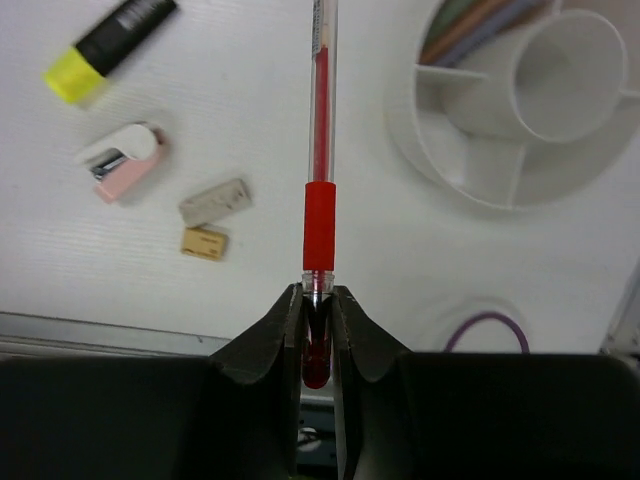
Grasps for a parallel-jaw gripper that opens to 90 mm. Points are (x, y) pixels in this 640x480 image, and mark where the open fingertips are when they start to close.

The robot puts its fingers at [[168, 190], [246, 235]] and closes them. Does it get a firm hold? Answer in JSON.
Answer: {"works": true}

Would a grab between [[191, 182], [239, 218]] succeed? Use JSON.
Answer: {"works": true}

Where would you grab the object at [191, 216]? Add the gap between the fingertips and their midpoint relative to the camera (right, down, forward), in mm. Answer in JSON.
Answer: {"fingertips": [[165, 198], [242, 238]], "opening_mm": 68, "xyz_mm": [-90, -16, 319]}

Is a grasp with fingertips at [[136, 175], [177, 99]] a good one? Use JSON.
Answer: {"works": false, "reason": "finger_hits_object"}

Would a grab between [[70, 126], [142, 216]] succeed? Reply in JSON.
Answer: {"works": true}

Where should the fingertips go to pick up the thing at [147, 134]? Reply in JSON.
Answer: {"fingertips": [[103, 122], [154, 191]]}

